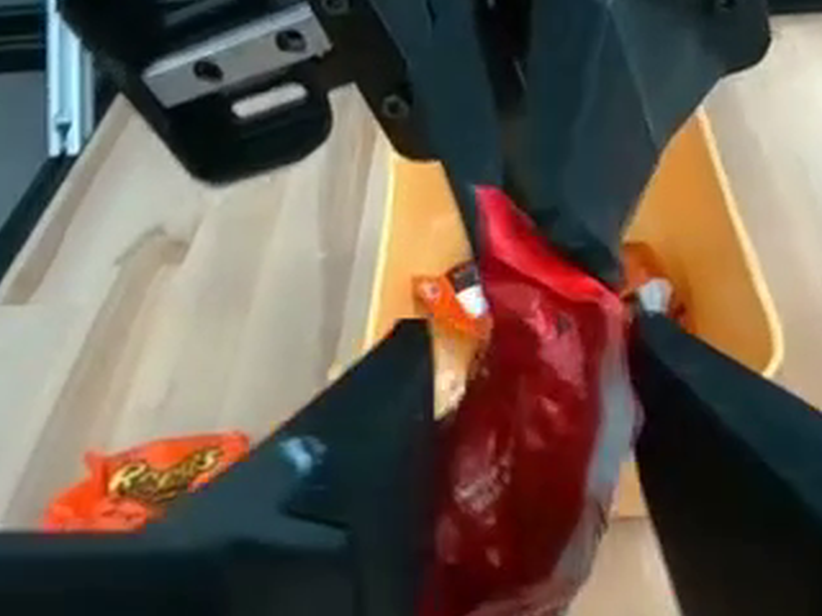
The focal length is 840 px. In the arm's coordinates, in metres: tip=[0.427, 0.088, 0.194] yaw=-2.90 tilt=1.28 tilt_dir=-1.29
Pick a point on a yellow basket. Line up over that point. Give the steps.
Yellow basket: at (689, 224)
Where the gripper would land: (552, 361)
Gap right in the picture ≈ 0.065 m
Gap up in the picture ≈ 0.205 m
Picture right, in the arm's axes = (cos(yaw), sin(yaw)) = (cos(-2.90), sin(-2.90)) = (-0.971, -0.239)
Picture up, in the arm's axes = (-sin(yaw), cos(yaw)) = (0.239, -0.971)
Move = gap right × picture right + gap up × picture up = 0.065 × (-0.971, -0.239) + 0.205 × (0.239, -0.971) = (-0.014, -0.215) m
Target = tip + move = (0.427, 0.088) + (-0.014, -0.215) = (0.413, -0.127) m
Distance to move = √((-0.014)² + (-0.215)²) = 0.215 m
Lined up to begin with (within 0.02 m)? 0.215 ≥ 0.02, so no
